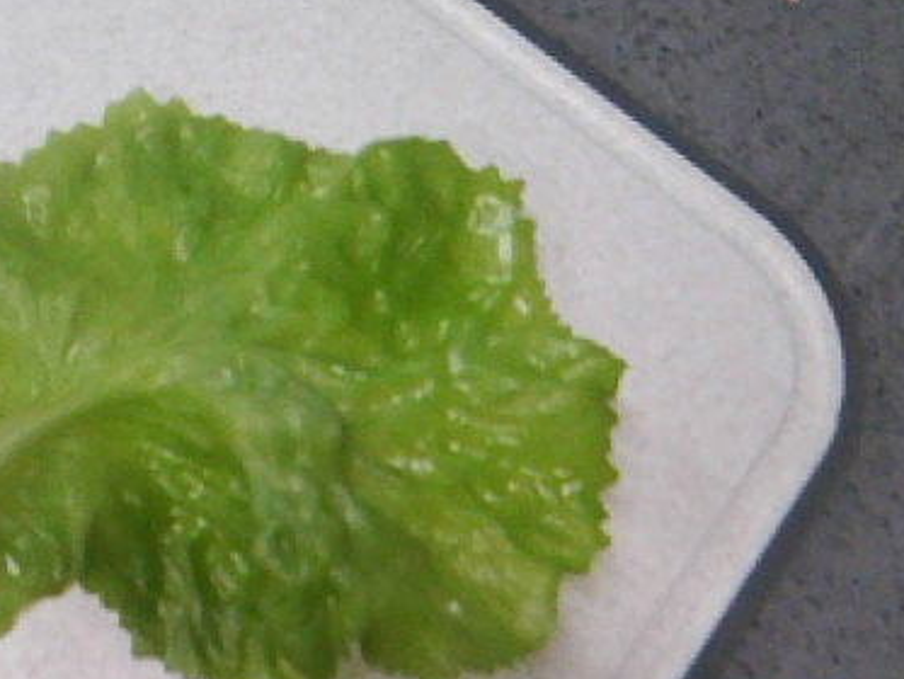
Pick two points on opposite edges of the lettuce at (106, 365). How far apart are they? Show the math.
Actual span: about 10.3 cm
Opposite edges: (79, 126), (139, 651)
Apparent span = sqrt((139 - 79)^2 + (651 - 126)^2) = 528 px
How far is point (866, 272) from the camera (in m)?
0.264
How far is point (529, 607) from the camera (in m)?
0.196
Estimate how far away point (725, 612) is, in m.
0.228
